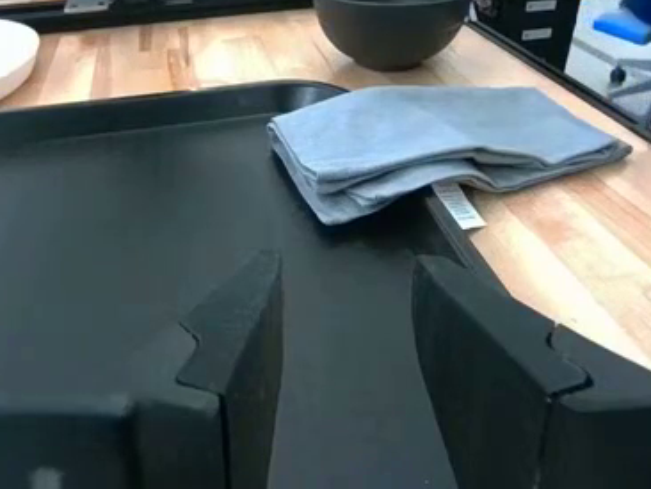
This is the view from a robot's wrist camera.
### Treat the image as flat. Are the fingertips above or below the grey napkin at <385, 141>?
below

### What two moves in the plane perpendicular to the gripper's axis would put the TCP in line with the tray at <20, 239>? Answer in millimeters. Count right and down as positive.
[-172, 95]

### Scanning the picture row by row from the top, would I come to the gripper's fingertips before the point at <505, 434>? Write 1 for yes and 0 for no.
1

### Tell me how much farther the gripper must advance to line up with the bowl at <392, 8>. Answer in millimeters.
394

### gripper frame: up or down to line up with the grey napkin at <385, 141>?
down

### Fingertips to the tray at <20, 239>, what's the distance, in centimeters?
28.3

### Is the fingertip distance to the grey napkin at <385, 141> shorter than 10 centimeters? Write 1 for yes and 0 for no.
0

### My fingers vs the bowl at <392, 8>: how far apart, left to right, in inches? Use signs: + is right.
2.6

